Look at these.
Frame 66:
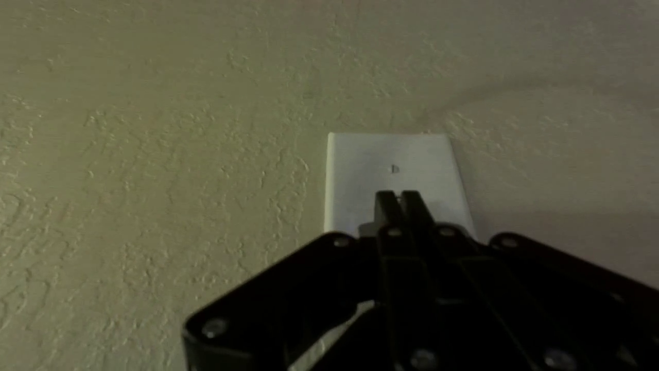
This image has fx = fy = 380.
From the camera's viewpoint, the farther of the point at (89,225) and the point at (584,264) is the point at (89,225).
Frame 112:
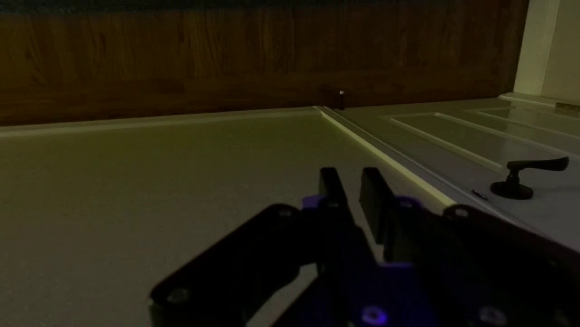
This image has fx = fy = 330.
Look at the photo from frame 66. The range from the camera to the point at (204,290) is 19cm.
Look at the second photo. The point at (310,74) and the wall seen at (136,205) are 95cm apart.
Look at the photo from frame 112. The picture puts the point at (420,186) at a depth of 62cm.
